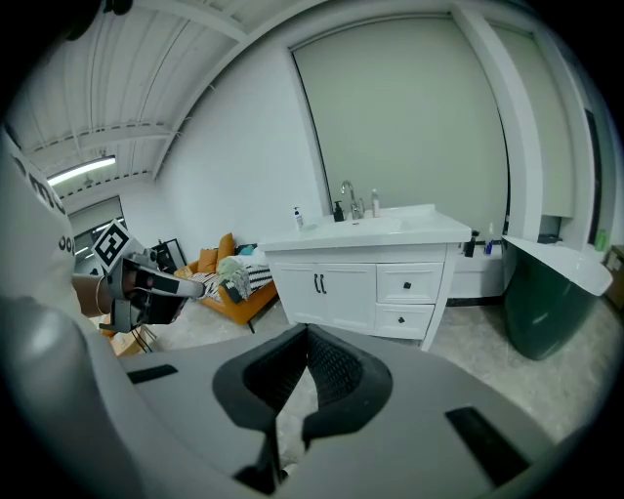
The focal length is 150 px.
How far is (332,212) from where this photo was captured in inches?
50.41

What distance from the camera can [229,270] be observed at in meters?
1.21

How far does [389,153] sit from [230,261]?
1.61 meters

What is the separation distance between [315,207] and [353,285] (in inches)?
27.32

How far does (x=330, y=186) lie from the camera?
1.20 meters

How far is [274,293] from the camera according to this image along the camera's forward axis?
57.14 inches

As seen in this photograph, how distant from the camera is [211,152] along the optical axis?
1.42 meters

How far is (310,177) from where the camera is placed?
1068 mm

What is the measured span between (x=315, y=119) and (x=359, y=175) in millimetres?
614

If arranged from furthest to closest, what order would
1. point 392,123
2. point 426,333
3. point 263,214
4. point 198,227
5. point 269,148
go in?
point 198,227
point 263,214
point 269,148
point 392,123
point 426,333

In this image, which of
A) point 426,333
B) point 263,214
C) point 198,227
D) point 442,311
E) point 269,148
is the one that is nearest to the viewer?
point 442,311

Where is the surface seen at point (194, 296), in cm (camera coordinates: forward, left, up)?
(17.9, 17.4, -7.0)

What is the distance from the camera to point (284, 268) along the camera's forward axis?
34.08 inches

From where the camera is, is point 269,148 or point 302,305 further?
point 269,148

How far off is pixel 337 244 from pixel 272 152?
3.463 ft

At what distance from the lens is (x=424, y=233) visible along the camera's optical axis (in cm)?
45.7

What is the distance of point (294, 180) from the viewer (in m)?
1.13

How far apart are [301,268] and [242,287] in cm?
58.7

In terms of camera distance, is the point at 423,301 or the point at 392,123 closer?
the point at 423,301

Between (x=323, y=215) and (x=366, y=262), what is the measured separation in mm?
635

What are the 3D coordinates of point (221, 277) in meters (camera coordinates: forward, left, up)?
(1.240, 0.854, -0.265)

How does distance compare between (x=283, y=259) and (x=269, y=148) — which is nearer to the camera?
(x=283, y=259)

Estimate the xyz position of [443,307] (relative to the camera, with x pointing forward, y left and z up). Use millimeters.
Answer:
(537, -630, -273)
